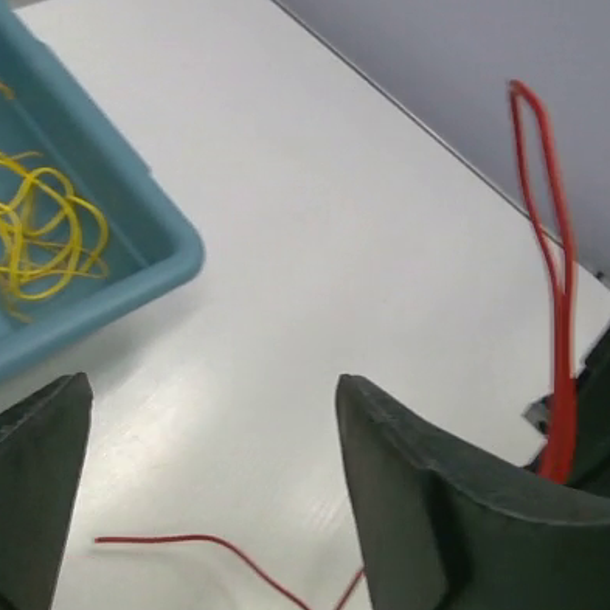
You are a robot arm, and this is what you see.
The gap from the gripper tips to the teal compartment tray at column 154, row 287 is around 0.229 m.
